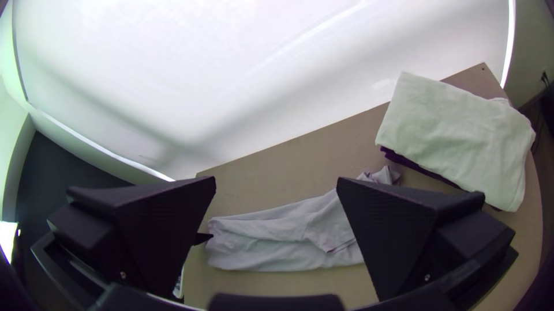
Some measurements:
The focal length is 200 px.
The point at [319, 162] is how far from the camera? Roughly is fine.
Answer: 0.51 m
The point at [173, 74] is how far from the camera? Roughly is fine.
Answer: 0.46 m
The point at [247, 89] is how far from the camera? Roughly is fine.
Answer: 0.52 m
